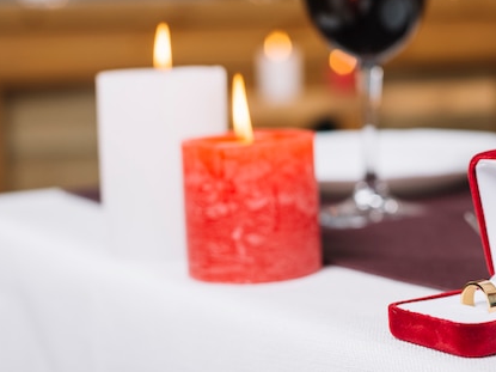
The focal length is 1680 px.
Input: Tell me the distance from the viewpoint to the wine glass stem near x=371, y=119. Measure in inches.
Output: 42.5 inches
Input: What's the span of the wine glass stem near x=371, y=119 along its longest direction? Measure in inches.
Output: 3.2 inches
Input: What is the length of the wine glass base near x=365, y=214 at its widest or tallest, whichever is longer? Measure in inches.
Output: 2.4 inches
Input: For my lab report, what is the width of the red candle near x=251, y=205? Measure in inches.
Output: 2.6 inches
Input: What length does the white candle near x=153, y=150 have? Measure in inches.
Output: 4.9 inches
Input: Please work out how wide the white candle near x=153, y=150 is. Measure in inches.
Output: 2.7 inches
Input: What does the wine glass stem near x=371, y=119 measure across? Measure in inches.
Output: 0.4 inches
